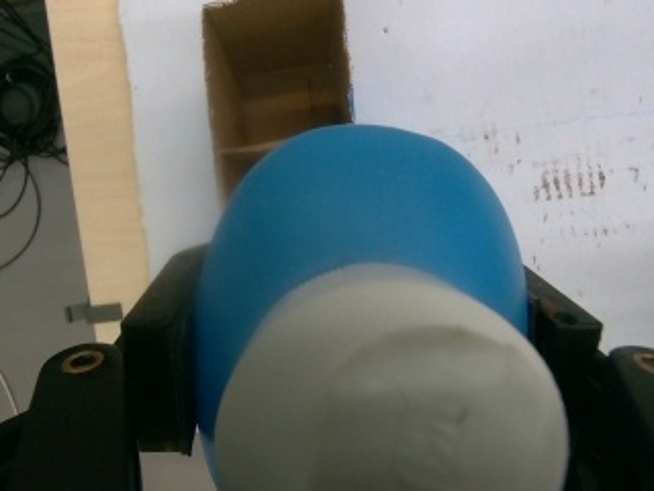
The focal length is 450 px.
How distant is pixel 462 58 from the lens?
462 millimetres

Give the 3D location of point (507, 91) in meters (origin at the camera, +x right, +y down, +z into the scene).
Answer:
(0.183, -0.158, 0.466)

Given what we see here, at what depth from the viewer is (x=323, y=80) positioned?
45.8cm

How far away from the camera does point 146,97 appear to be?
466mm

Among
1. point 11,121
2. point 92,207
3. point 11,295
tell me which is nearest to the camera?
point 92,207

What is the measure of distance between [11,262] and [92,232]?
86.8cm

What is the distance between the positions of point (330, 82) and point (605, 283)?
0.357 metres

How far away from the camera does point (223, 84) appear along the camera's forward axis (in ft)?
1.173

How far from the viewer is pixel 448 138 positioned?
46.9 centimetres

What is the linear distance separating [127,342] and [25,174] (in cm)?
129.7

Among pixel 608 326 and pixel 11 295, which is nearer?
pixel 608 326

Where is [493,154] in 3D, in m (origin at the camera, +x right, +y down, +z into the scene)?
(0.171, -0.094, 0.471)

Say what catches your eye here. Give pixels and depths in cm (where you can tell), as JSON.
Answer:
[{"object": "bottle", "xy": [362, 226]}, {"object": "box", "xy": [274, 93], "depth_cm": 45.8}]

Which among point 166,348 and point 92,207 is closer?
point 166,348

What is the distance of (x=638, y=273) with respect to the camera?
0.486 m

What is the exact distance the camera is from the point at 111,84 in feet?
1.557

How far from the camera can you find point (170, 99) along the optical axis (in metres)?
0.467

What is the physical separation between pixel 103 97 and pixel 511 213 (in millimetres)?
461
